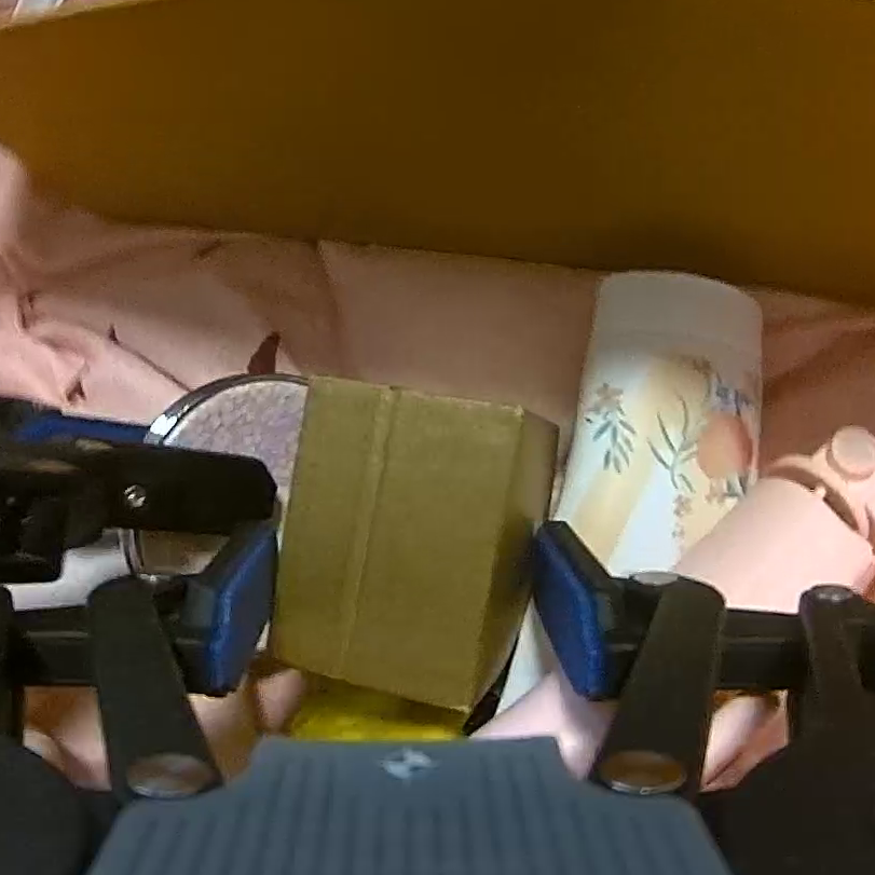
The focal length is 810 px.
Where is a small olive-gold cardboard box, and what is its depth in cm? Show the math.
Position in the image: (412, 542)
Opposite edges: (378, 692), (438, 396)
Apparent size = sqrt((438 - 378)^2 + (692 - 396)^2) = 302 px
True size: about 5.2 cm
Distance = focal length * true size / apparent size = 810 * 5.2 / 302 = 13.9 cm
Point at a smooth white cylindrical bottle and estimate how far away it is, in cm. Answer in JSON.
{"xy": [671, 423], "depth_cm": 17.3}
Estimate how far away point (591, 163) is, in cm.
16.4
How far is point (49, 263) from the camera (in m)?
0.28
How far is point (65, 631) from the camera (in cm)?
8.3
